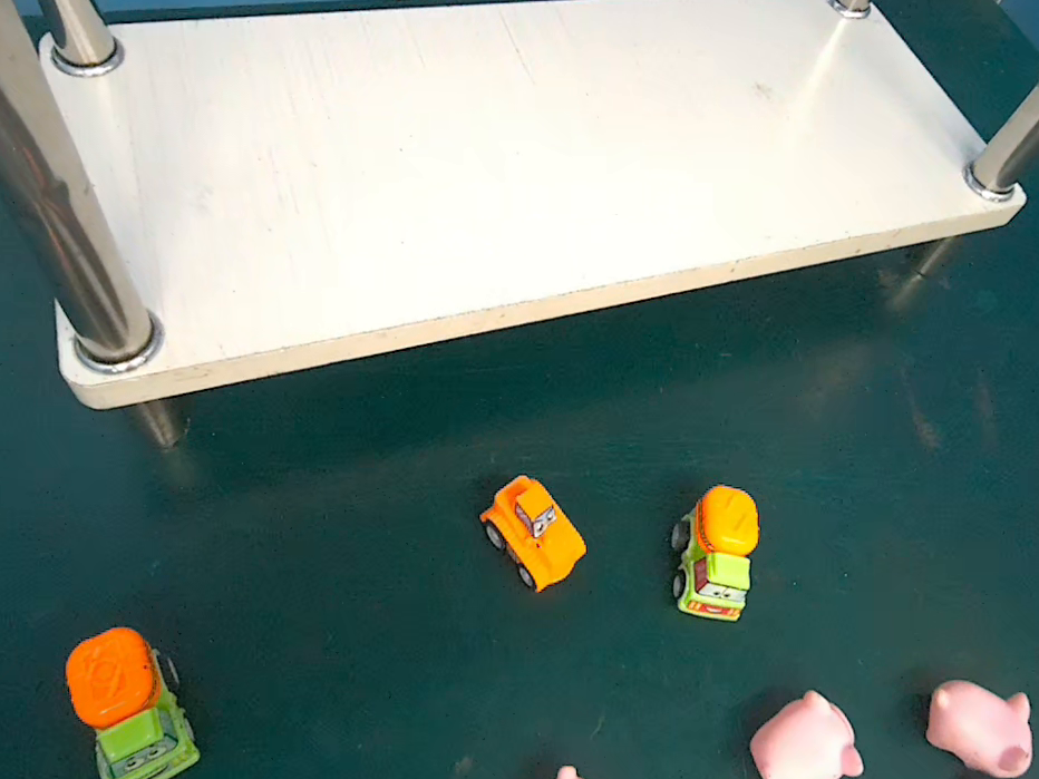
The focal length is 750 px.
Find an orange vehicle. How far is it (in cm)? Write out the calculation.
Pixel: (533, 535)
Edges: (500, 489), (568, 576)
Size in pixels = √((568 - 500)² + (576 - 489)²) = 110 px
Real size ≈ 4.6 cm
Distance = focal length × real size / size in pixels = 750 × 4.6 / 110 = 31.4 cm
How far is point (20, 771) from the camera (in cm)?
26.7
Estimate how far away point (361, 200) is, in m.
0.339
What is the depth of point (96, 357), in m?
0.276
